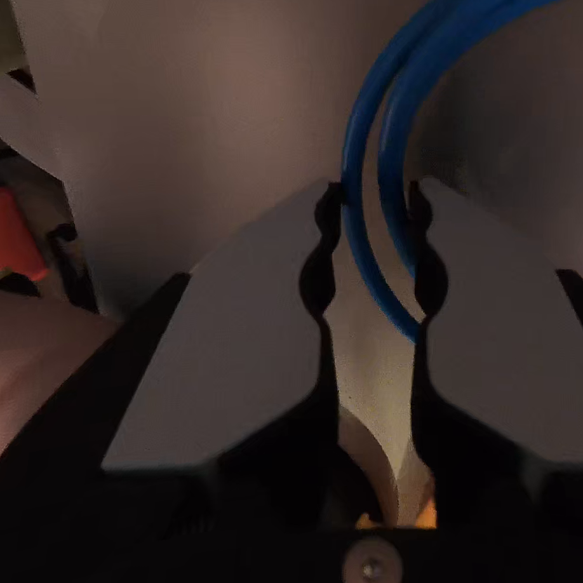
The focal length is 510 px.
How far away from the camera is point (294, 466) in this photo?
0.257 ft

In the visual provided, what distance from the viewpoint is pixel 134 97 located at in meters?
0.21

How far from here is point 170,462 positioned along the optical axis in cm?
7.2

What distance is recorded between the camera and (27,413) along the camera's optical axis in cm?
25.9

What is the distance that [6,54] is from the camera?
38.7 centimetres

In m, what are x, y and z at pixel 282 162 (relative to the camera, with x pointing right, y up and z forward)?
(-0.001, 0.046, 0.176)

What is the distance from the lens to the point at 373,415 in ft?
0.73

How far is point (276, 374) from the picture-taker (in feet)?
0.26

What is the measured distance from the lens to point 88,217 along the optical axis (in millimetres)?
291

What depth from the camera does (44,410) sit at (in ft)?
0.27
